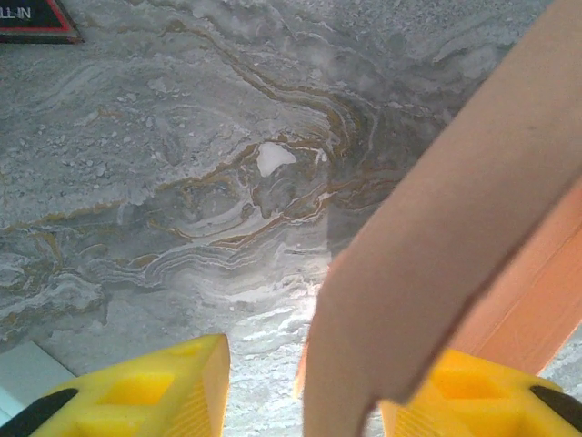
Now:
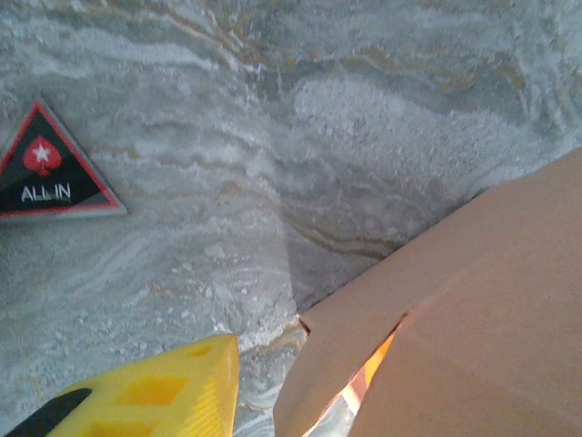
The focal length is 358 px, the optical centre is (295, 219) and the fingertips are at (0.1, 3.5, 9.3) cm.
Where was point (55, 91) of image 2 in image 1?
out of view
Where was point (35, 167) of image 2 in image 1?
out of view
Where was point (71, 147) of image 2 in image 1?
out of view
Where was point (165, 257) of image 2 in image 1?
[112, 85]
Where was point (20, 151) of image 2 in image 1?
out of view
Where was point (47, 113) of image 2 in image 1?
out of view
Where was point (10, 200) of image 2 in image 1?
out of view
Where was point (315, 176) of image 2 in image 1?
[261, 21]
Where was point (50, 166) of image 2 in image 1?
out of view
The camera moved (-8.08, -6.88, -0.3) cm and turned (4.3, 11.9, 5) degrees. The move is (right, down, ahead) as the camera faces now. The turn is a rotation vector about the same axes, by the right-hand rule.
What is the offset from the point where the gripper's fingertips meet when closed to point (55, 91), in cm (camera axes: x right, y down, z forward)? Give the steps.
Same point in image 1: out of view, so can't triangulate
Depth ≈ 17.0 cm
Right of the camera ≈ -11.6 cm
Down from the camera ≈ -6.1 cm
From the fingertips = (right, down, depth) - fingertips = (-11.6, -6.1, 17.0) - (0.1, 3.5, 9.3) = (-11.7, -9.6, 7.7) cm
Between the fingers? no
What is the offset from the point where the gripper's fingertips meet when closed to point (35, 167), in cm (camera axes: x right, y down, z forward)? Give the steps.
Same point in image 1: out of view, so can't triangulate
Depth ≈ 16.0 cm
Right of the camera ≈ -11.8 cm
Down from the camera ≈ -2.4 cm
From the fingertips = (right, down, depth) - fingertips = (-11.8, -2.4, 16.0) - (0.1, 3.5, 9.3) = (-11.9, -5.9, 6.7) cm
Between the fingers? no
